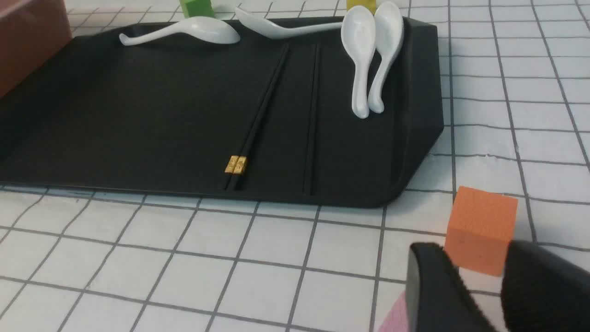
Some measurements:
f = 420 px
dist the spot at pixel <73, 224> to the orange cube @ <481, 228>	292 millimetres
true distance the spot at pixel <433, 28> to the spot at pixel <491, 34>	76 millimetres
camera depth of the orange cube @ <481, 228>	230 millimetres
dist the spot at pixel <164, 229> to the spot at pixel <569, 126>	328 millimetres
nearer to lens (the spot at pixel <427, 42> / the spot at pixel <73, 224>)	The spot at pixel <73, 224>
